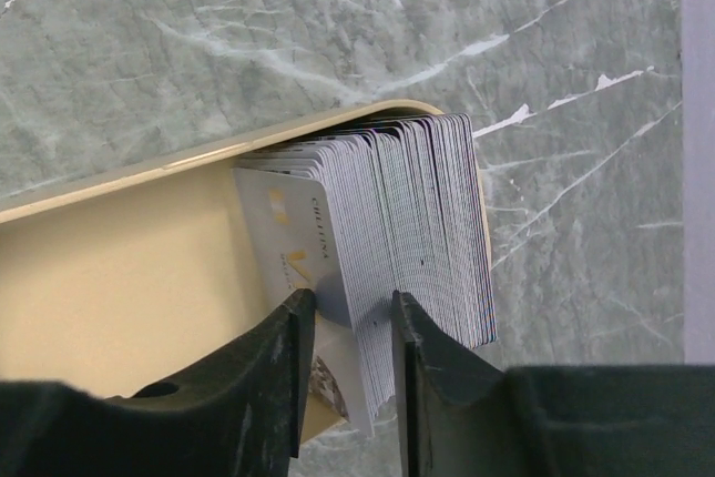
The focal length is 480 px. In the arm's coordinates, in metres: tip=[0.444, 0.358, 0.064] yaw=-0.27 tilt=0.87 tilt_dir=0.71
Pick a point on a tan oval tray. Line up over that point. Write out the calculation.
Tan oval tray: pixel (67, 286)
Going straight down, the gripper lands at: (352, 301)
Offset right in the picture: about -0.075 m
Offset up in the picture: about 0.003 m
Picture right, in the arm's axes = (cos(yaw), sin(yaw)) = (cos(-0.27), sin(-0.27)) = (0.964, -0.267)
Picture up, in the arm's axes = (-sin(yaw), cos(yaw)) = (0.267, 0.964)
Move = offset right * picture right + offset up * picture up = -0.075 * (0.964, -0.267) + 0.003 * (0.267, 0.964) = (-0.071, 0.023) m
Goal = tip + move = (0.444, 0.358) + (-0.071, 0.023) = (0.373, 0.381) m
Distance to move = sqrt((-0.071)^2 + 0.023^2) = 0.075 m
Lined up before moving (within 0.02 m)? 0.075 >= 0.02, so no
